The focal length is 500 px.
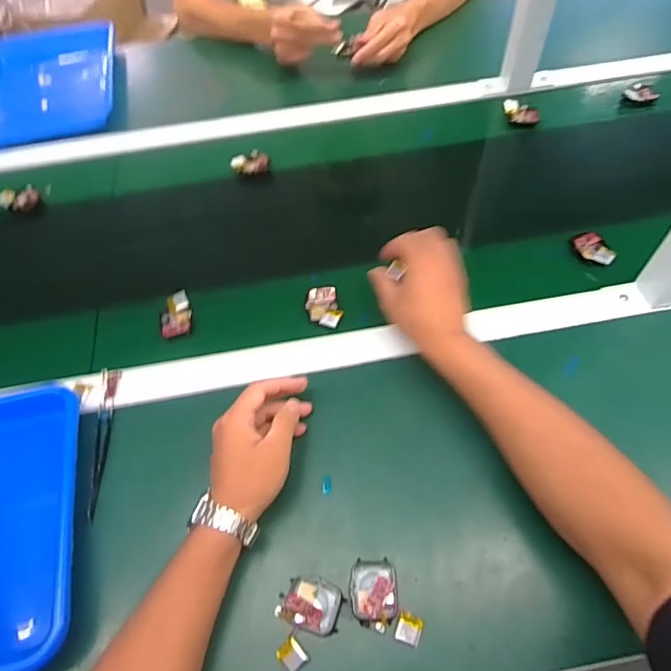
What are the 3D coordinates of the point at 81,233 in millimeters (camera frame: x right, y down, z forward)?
(-364, -147, 710)

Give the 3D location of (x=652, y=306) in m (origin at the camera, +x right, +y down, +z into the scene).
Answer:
(0.350, -0.032, 0.546)

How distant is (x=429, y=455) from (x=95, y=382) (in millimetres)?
360

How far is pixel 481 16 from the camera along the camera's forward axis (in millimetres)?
945

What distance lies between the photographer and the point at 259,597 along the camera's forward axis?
16.14 inches

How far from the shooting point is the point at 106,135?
0.80m

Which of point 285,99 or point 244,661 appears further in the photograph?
point 285,99

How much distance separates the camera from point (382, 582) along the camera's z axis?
40.9cm

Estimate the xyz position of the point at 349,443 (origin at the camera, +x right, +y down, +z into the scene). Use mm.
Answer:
(13, 106, 490)

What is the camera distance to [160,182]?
0.73 meters

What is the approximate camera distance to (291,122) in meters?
0.79

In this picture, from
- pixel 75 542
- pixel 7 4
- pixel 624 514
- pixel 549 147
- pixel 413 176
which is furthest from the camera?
pixel 7 4

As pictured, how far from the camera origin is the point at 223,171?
0.74 meters

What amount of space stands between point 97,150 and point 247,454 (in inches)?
23.81

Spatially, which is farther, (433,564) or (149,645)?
(433,564)

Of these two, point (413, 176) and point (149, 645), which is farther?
point (413, 176)

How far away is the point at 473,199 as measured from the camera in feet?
3.20

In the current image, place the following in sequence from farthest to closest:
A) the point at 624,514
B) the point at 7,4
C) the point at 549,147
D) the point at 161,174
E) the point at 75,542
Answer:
the point at 7,4, the point at 549,147, the point at 161,174, the point at 75,542, the point at 624,514

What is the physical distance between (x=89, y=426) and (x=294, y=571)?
0.25m

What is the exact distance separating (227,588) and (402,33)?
814 mm

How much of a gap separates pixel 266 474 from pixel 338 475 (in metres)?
0.09

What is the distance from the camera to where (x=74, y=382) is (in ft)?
1.74

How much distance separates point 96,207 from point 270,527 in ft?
1.72
